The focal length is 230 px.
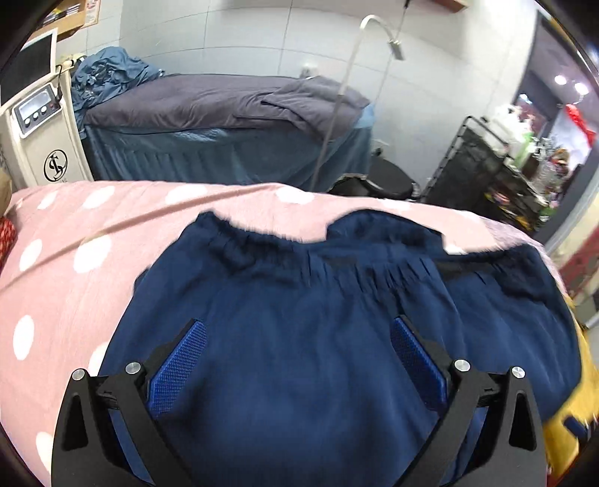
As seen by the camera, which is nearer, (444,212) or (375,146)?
(444,212)

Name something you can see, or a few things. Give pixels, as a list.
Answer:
- navy garment (318, 337)
- bedspread (56, 270)

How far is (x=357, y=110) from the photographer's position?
26.85 inches

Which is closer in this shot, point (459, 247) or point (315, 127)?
point (459, 247)

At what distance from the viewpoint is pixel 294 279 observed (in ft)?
0.75

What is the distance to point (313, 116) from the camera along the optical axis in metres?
0.62

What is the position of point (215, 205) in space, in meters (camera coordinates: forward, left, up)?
(0.358, 0.139, 0.077)

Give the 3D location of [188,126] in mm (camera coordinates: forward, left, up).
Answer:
(742, 444, 503)

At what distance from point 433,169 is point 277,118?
1097 millimetres

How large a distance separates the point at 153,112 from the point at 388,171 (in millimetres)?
1151

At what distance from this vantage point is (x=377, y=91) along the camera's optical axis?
40.19 inches

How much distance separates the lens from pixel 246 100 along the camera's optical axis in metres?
0.65

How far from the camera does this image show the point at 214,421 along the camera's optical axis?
125 millimetres

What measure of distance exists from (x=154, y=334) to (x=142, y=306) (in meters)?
0.03

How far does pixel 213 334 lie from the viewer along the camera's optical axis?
6.98 inches

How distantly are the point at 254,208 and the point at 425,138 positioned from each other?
1272mm

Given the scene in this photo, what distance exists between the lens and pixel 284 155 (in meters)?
0.75

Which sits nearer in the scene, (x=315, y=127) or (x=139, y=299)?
(x=139, y=299)
